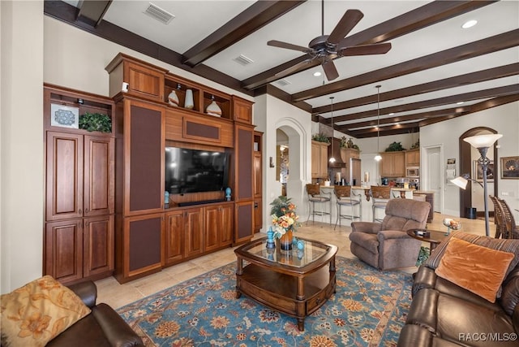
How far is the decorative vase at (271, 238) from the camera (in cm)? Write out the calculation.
Endpoints: (269, 226), (270, 248)
Real size ≈ 28.2 cm
Size in pixels = √((270 - 269)² + (248 - 226)²) = 22 px
Focal length ≈ 220 px
Distance = focal length · real size / size in pixels = 220 · 28.2 / 22 = 282.0 cm
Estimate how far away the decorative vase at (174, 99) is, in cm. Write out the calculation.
Endpoints: (173, 90), (173, 106)
Real size ≈ 26.5 cm
Size in pixels = 106 - 90 = 16 px
Distance = focal length · real size / size in pixels = 220 · 26.5 / 16 = 364.4 cm
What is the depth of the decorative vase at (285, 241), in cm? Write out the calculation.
Endpoints: (288, 229), (286, 250)
Real size ≈ 25.8 cm
Size in pixels = √((288 - 286)² + (250 - 229)²) = 21 px
Distance = focal length · real size / size in pixels = 220 · 25.8 / 21 = 270.3 cm
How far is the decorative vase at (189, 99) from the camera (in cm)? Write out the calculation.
Endpoints: (189, 88), (189, 109)
Real size ≈ 35.1 cm
Size in pixels = 109 - 88 = 21 px
Distance = focal length · real size / size in pixels = 220 · 35.1 / 21 = 367.7 cm
